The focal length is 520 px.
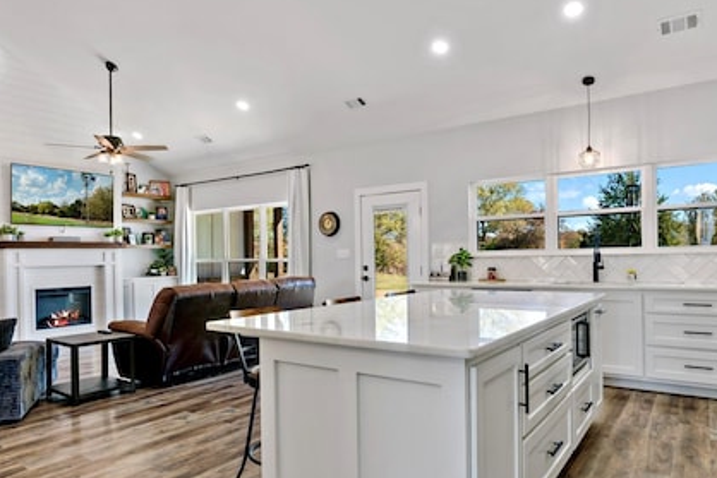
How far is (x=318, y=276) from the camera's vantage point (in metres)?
7.24

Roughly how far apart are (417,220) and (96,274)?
504cm

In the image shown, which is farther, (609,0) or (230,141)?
(230,141)

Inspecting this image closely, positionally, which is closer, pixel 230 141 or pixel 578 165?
pixel 578 165

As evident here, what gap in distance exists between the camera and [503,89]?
528 cm

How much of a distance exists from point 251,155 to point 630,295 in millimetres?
5520

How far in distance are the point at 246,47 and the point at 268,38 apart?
0.33m

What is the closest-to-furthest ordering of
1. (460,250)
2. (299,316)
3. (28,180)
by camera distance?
(299,316) → (460,250) → (28,180)

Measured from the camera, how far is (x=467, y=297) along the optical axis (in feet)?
10.8

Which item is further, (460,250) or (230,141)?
(230,141)

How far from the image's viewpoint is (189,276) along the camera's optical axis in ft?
28.8

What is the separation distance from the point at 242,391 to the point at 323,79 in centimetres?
337

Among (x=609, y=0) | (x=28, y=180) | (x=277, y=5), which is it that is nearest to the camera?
(x=609, y=0)

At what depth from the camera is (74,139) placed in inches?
303

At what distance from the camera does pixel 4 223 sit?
6.86m

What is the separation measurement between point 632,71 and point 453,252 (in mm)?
2501

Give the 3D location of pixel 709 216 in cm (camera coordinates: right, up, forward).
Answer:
(314, 19, 474)

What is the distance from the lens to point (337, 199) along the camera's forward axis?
23.2 ft

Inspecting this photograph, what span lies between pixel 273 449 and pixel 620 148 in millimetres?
4502

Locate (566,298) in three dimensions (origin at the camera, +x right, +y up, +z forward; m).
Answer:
(1.25, -0.36, 3.12)

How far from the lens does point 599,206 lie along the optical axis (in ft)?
17.2

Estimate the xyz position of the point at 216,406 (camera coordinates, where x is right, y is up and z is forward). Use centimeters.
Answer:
(-112, -133, 398)

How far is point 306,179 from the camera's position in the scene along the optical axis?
288 inches
